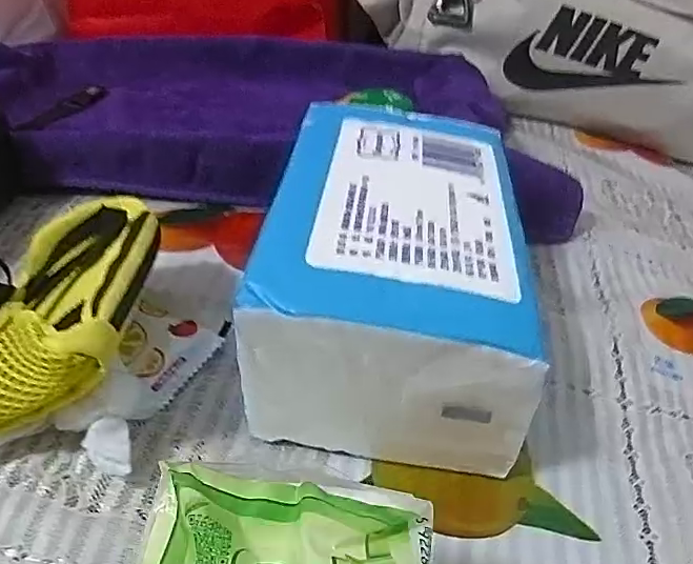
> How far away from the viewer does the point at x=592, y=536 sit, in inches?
7.2in
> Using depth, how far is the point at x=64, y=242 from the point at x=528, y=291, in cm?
16.8cm
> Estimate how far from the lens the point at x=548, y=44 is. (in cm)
45.1cm
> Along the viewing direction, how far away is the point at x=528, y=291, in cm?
19.1cm
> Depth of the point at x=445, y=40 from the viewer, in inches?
18.6in
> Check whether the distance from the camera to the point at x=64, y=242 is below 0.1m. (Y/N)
N
